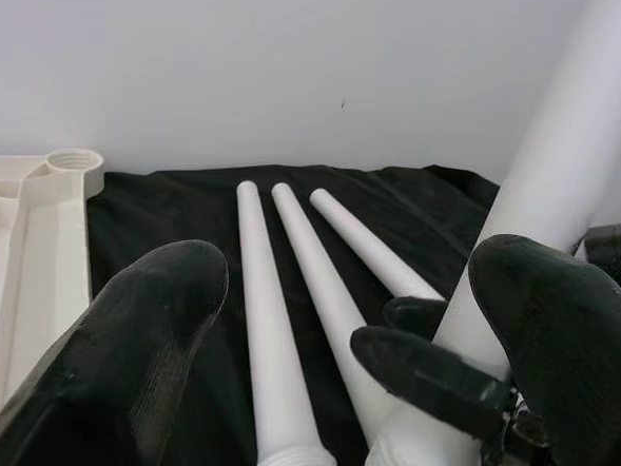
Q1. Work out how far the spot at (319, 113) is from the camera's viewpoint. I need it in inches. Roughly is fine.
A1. around 24in

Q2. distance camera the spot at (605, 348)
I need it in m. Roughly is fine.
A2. around 0.06m

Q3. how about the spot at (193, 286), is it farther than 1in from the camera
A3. yes

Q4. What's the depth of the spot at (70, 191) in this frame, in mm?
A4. around 419mm

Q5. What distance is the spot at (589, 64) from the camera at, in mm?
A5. around 148mm

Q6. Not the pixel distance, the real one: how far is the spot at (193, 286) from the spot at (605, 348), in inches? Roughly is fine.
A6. around 3in

